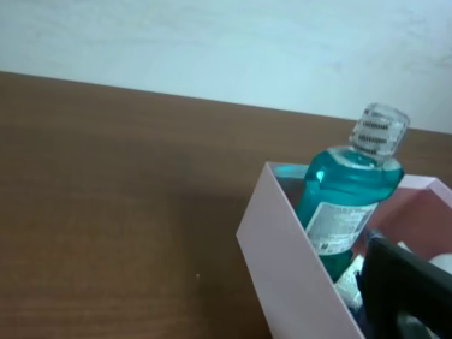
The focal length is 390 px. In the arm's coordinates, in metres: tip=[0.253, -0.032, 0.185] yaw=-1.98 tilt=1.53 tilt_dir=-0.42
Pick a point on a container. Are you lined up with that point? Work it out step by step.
Container: pixel (290, 255)
Going straight down, the gripper lands: below the image
Gap right in the image ≈ 0.118 m
Gap up in the image ≈ 0.142 m
Image right, in the arm's axes = (cos(yaw), sin(yaw)) = (cos(-1.98), sin(-1.98)) = (-0.398, -0.917)
Image up, in the arm's axes = (-sin(yaw), cos(yaw)) = (0.917, -0.398)
Move = gap right * image right + gap up * image up = 0.118 * (-0.398, -0.917) + 0.142 * (0.917, -0.398) = (0.083, -0.165) m
New position = tip + move = (0.253, -0.032) + (0.083, -0.165) = (0.336, -0.197) m
Distance to move = sqrt(0.083^2 + (-0.165)^2) = 0.185 m
Lined up (within 0.02 m)? 0.185 >= 0.02, so no
